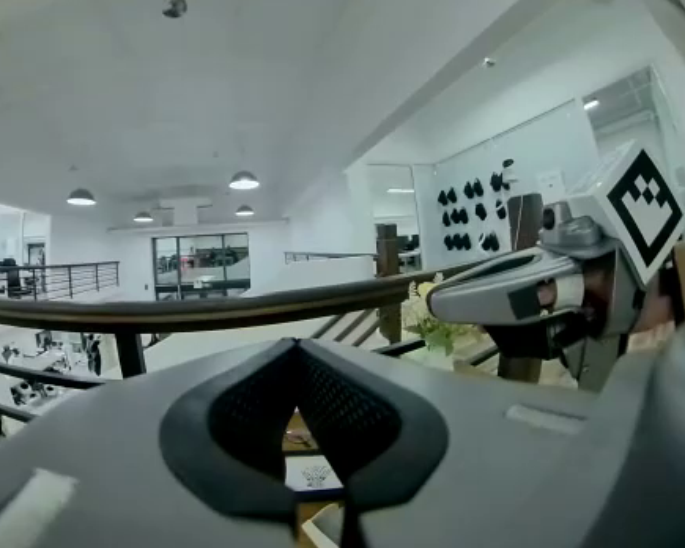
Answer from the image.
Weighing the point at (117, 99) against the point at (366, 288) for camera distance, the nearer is the point at (366, 288).
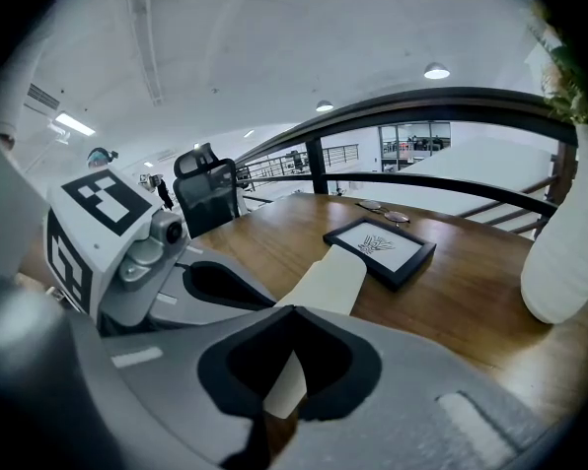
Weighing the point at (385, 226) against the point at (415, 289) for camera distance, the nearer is the point at (415, 289).
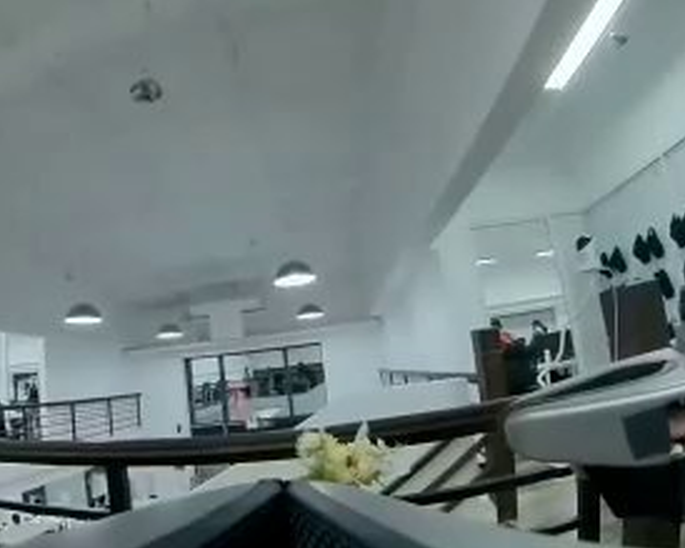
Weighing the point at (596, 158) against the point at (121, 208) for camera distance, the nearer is the point at (596, 158).
